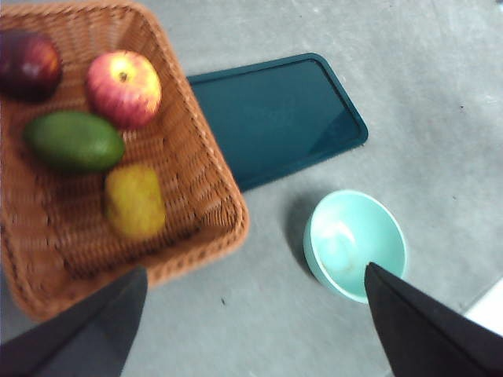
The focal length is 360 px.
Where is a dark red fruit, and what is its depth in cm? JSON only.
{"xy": [27, 64], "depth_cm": 32.2}
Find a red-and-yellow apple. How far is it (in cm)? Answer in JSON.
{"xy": [123, 88], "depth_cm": 33.5}
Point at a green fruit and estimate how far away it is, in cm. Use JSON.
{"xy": [73, 142], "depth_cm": 31.4}
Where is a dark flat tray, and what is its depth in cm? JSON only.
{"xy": [275, 114], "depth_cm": 48.1}
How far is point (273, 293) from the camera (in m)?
0.389
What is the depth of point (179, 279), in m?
0.360
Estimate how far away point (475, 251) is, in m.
0.516
